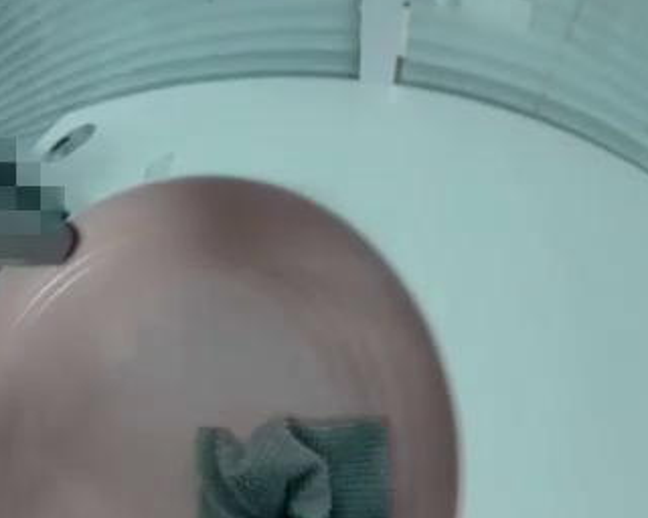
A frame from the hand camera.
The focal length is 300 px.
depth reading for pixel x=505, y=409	4in
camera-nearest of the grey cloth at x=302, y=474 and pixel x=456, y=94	the grey cloth at x=302, y=474
